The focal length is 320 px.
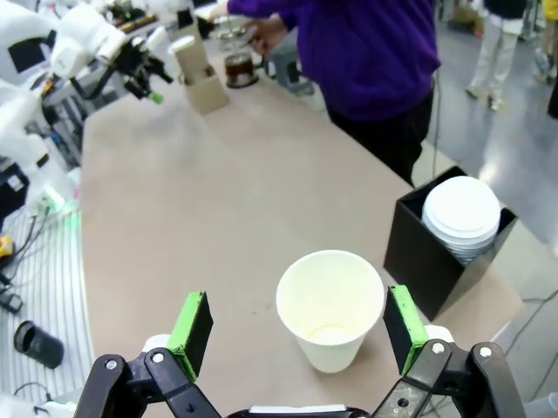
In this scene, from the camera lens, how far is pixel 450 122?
6.817ft

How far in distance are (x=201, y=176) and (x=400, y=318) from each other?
57.5 cm

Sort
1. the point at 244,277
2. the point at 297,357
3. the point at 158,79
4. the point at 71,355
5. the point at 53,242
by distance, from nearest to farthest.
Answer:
the point at 297,357
the point at 244,277
the point at 71,355
the point at 53,242
the point at 158,79

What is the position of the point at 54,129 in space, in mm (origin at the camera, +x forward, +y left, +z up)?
(1973, 1761, 680)

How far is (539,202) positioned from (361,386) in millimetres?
1921

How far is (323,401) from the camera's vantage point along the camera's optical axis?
333 mm

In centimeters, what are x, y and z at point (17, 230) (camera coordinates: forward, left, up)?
(85.9, 94.0, -5.1)

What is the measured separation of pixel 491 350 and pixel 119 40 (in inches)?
30.41

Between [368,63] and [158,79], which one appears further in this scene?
[158,79]

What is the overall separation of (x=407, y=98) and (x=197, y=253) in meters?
0.539

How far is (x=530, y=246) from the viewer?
1.323 metres

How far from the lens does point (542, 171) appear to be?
5.375 feet

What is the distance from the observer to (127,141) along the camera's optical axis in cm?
79.1

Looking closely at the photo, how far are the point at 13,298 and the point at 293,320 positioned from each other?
2.720 feet

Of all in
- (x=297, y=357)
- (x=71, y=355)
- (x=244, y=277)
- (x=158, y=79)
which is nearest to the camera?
(x=297, y=357)

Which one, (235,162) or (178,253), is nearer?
(178,253)

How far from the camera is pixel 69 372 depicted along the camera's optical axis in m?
0.530

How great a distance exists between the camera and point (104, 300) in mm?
472

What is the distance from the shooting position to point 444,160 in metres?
1.836

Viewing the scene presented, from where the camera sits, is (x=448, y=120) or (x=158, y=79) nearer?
(x=158, y=79)

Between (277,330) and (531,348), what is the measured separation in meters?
1.346

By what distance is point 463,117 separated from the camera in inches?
83.20

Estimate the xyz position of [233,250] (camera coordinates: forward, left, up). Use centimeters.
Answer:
(50.0, 7.4, -5.5)
